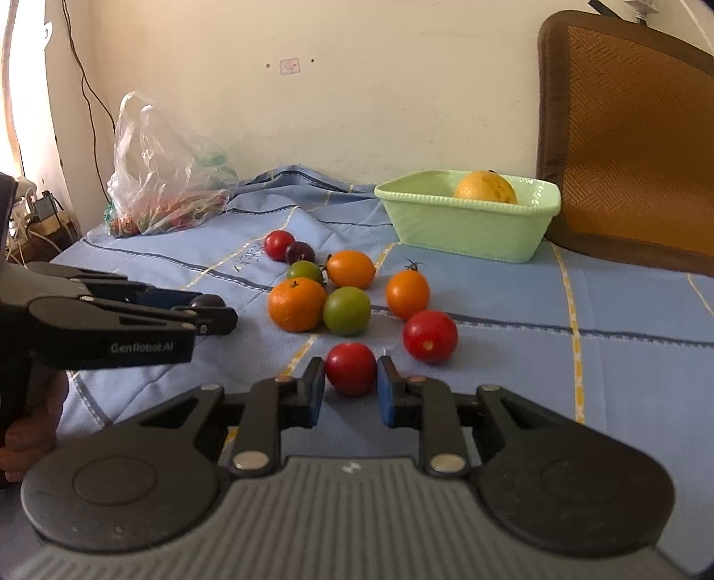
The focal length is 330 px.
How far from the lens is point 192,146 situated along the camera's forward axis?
1.426ft

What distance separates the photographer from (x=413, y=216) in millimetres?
278

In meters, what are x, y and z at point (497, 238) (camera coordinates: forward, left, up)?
(0.246, -0.117, 0.040)

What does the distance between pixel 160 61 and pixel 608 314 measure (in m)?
0.755

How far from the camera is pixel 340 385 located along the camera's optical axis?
5.38 inches

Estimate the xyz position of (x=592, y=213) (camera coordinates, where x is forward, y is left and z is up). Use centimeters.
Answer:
(31.6, -29.1, 9.0)

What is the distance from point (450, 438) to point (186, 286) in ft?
0.898

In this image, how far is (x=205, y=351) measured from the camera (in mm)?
196

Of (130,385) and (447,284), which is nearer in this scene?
(130,385)

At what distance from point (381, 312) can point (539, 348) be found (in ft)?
0.332

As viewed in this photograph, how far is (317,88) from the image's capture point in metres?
0.406

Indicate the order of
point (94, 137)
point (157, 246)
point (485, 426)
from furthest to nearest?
point (94, 137) → point (157, 246) → point (485, 426)

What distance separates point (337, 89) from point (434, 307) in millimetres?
349

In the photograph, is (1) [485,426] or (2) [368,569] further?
(1) [485,426]

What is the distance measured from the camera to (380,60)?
35.5cm

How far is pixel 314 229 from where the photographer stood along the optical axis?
0.350m

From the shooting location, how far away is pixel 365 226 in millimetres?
358

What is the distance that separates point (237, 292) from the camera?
0.257 m

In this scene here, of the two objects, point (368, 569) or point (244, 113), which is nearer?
point (368, 569)

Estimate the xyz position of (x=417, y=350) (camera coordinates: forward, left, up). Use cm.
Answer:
(16.2, -3.3, -3.1)

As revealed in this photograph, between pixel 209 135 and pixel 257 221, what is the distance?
0.822ft

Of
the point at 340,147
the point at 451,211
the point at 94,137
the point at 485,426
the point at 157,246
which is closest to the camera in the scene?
the point at 485,426

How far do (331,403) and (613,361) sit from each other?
0.159m
